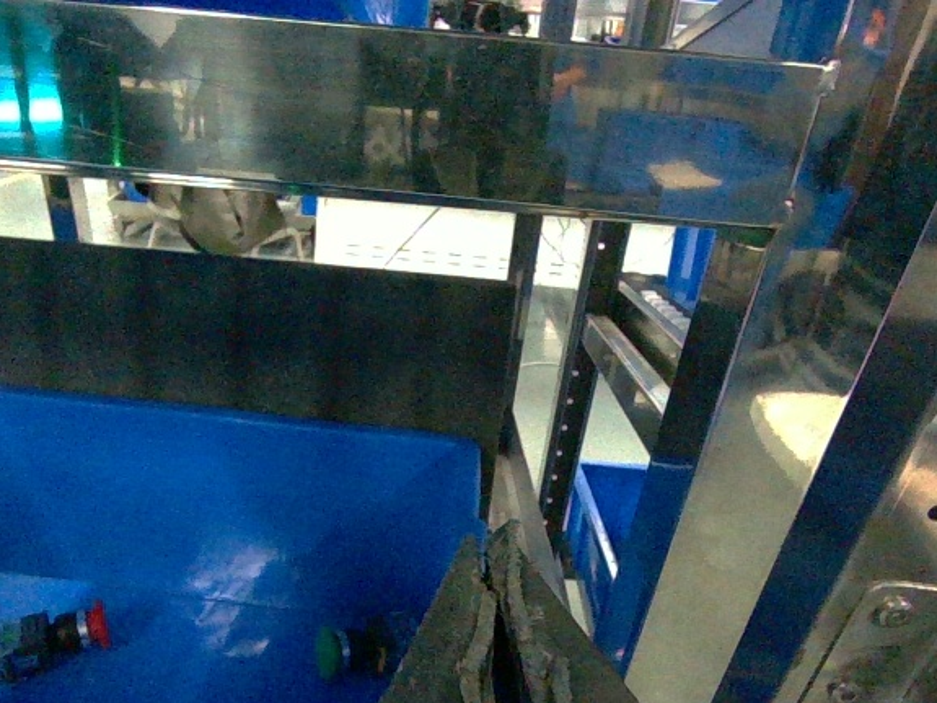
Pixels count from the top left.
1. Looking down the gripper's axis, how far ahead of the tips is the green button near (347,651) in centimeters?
23 cm
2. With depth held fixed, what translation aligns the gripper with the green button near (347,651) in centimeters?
left 7 cm, then down 31 cm
